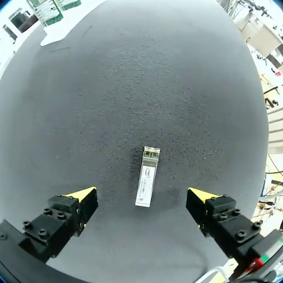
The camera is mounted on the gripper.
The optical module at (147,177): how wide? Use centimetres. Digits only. 1.4
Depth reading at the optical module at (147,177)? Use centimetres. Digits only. 10.8
